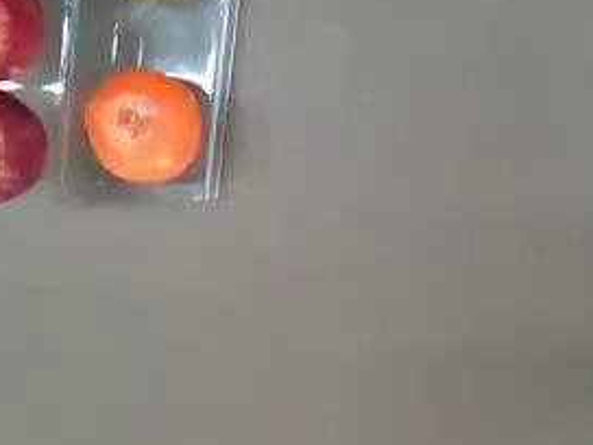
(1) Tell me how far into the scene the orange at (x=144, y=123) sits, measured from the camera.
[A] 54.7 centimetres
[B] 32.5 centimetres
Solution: [A]
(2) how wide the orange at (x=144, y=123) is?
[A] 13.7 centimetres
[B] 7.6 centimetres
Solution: [B]
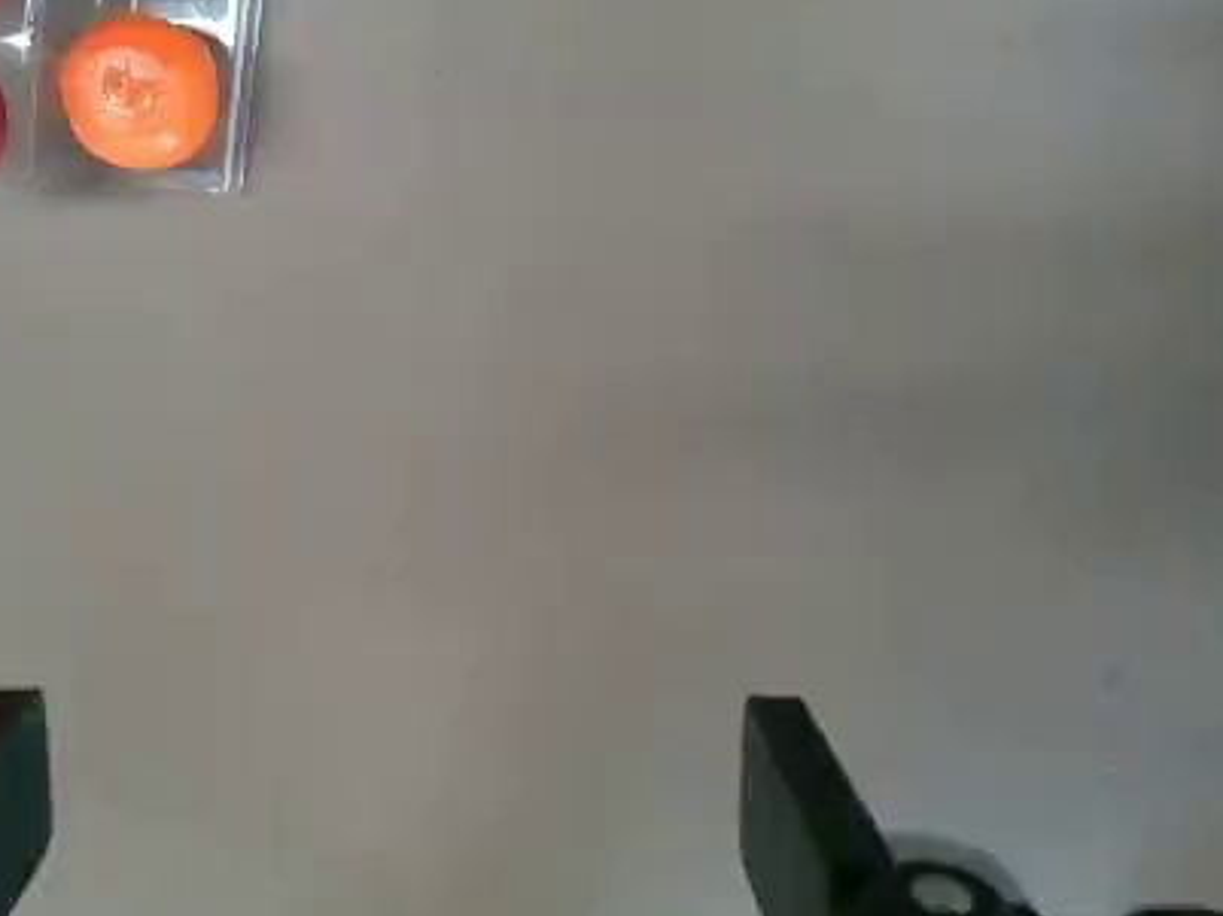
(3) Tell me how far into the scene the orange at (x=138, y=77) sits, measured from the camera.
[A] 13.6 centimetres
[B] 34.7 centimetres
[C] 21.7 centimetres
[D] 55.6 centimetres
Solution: [D]
